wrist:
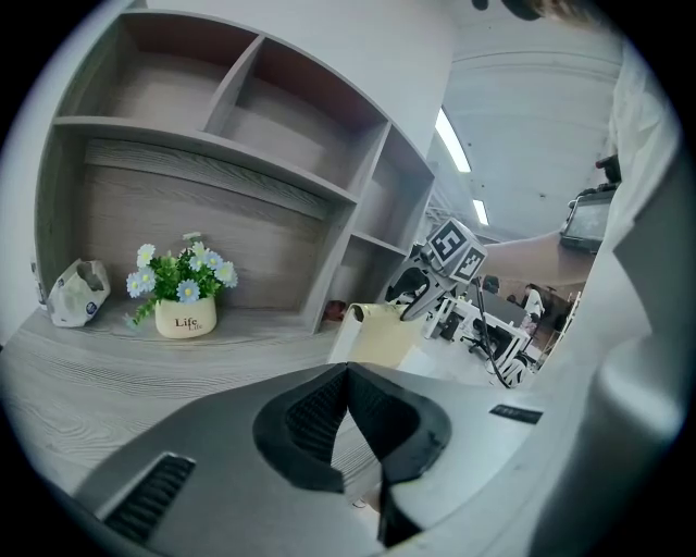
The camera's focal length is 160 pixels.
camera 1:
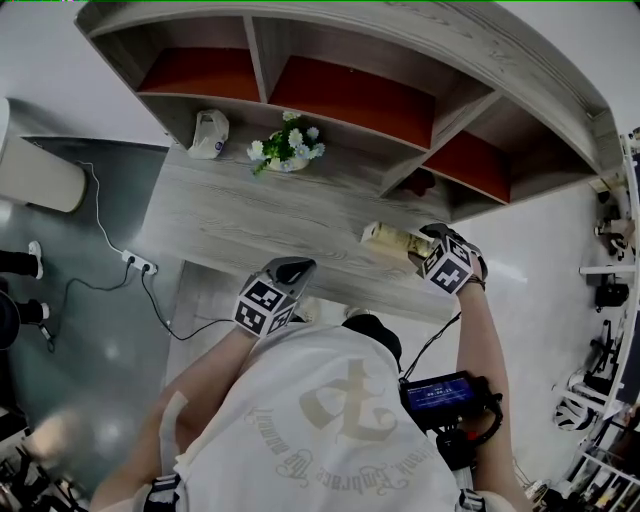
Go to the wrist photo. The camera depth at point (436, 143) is 1909 millimeters.
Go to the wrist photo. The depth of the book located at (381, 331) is 290 millimeters.
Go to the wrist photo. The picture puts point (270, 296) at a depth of 435 millimeters.
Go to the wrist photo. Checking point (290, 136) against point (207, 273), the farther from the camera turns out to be point (290, 136).
